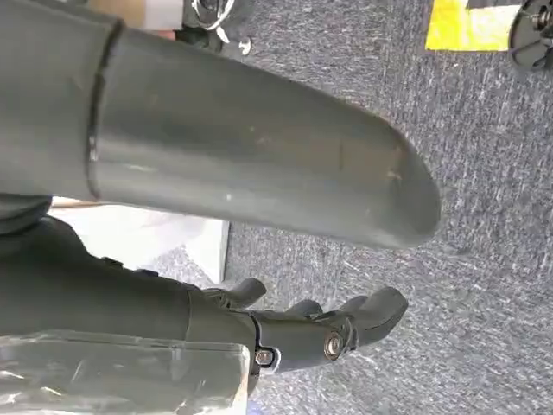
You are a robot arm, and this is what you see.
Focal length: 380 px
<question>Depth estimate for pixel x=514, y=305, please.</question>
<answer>around 0.564 m</answer>
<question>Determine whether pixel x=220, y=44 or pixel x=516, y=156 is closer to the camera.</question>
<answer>pixel x=516, y=156</answer>
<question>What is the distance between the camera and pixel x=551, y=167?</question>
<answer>around 0.503 m</answer>
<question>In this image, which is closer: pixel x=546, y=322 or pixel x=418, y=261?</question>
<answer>pixel x=546, y=322</answer>
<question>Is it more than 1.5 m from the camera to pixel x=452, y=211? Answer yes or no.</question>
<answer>no</answer>
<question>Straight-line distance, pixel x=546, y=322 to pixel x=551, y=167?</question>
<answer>around 0.233 m</answer>
